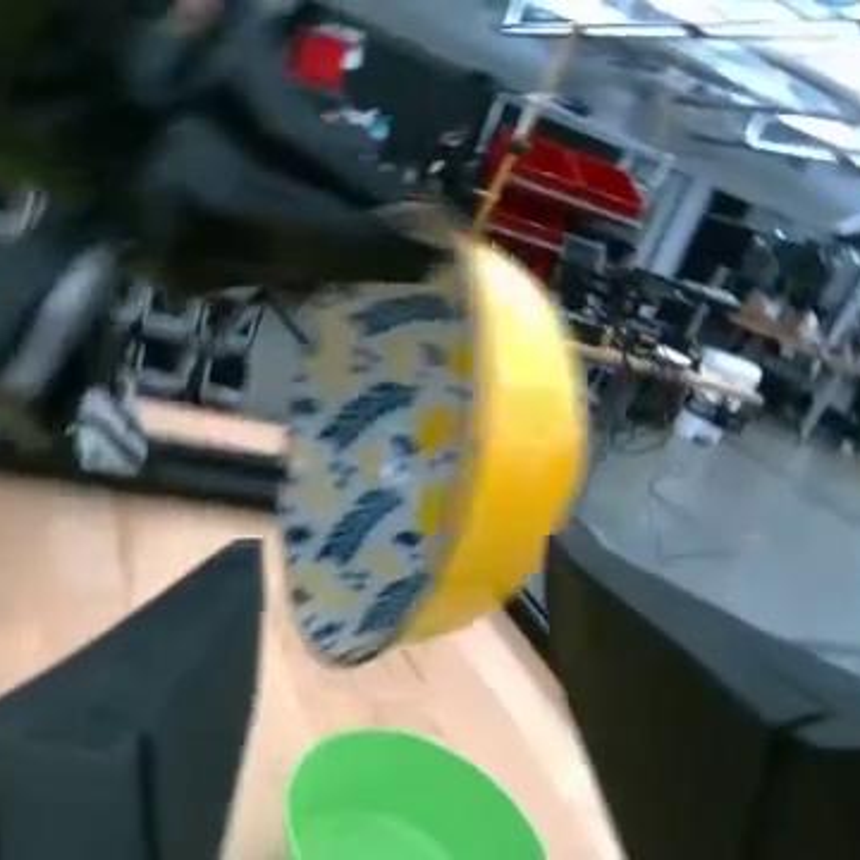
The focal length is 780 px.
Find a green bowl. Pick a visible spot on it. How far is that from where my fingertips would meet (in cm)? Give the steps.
Where the fingertips would meet: at (398, 566), depth ≈ 10.9 cm
Green bowl: at (390, 801), depth ≈ 38.1 cm
Ahead = object depth − fingertip depth = 38.1 − 10.9 = 27.2 cm
Right of the fingertips ≈ 2.3 cm
Down from the fingertips ≈ 16.3 cm
Distance = √(ahead² + right² + down²) = √(27.2² + 2.3² + 16.3²) = 31.8 cm
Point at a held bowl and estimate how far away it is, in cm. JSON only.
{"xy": [428, 467], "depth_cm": 23.0}
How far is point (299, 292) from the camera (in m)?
0.24
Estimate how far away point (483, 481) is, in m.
0.17
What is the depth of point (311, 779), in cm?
35.3
